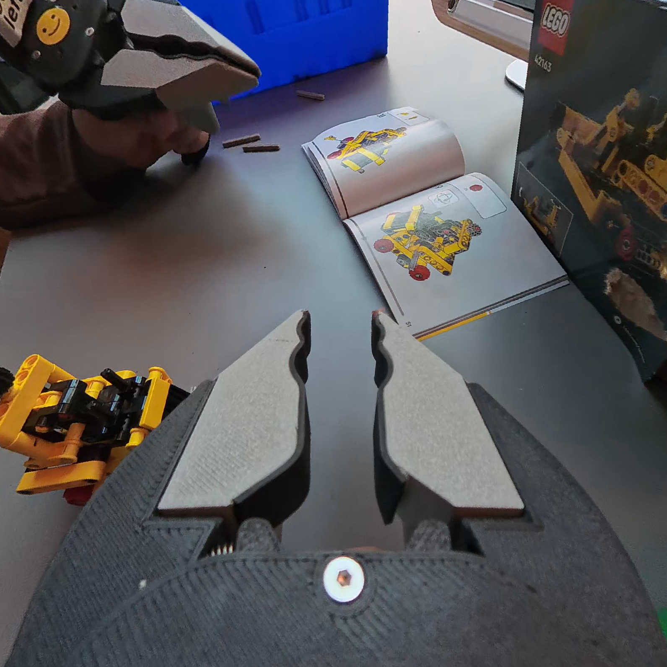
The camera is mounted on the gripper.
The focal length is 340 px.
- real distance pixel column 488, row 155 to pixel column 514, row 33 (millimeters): 71
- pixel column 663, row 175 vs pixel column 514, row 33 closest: pixel column 663, row 175
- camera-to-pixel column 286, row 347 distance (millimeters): 109
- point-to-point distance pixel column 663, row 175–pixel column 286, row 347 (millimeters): 143
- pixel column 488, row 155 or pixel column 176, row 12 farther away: pixel column 488, row 155
